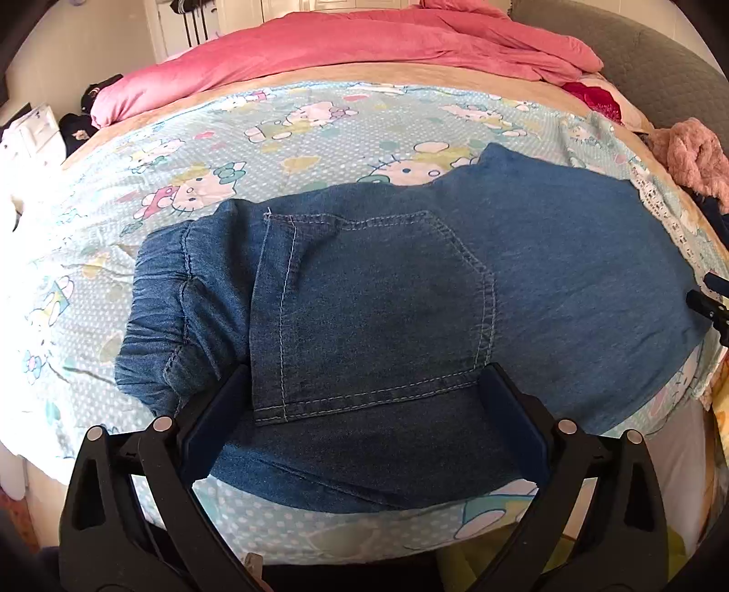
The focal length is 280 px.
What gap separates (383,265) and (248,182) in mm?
161

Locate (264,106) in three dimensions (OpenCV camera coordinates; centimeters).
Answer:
(-14.8, -27.6, 33.4)

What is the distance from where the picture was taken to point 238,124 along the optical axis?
0.30m

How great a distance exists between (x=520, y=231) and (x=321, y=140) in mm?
205

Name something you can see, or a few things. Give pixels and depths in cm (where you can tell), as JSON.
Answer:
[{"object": "pink duvet", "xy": [365, 41]}, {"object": "light-blue cartoon-cat sheet", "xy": [227, 150], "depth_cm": 25.6}, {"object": "stitched back pocket", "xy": [378, 309], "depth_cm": 12.1}]

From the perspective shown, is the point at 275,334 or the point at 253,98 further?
the point at 253,98

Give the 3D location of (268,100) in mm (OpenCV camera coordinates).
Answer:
(-149, -296, 346)

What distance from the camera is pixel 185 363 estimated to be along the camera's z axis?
9.3cm

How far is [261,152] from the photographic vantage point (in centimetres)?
24.7

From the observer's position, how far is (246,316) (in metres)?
0.11

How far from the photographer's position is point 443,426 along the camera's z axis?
98 millimetres

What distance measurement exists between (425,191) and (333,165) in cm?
9.4

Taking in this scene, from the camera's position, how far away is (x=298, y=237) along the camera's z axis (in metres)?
0.13

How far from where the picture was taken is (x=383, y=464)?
0.298 feet

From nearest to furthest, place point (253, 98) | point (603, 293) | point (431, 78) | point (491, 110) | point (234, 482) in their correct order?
point (234, 482), point (603, 293), point (491, 110), point (253, 98), point (431, 78)

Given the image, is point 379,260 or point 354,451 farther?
point 379,260

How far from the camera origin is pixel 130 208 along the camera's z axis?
0.689 feet

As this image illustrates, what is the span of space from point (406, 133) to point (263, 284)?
0.23m
